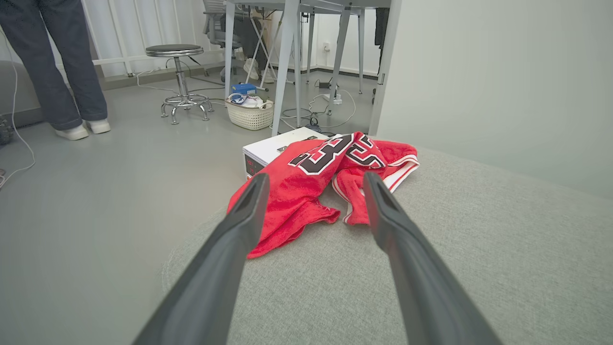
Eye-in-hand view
Is the wicker basket at [249, 114] less than 300 centimeters from the camera? Reply YES or NO.

YES

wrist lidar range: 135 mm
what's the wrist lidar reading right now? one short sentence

The wrist lidar reads 135 mm.

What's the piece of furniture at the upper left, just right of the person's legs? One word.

Stool

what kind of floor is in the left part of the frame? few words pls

smooth grey floor

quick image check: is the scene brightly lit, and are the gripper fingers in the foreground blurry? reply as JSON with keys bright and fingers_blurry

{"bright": true, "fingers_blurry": true}

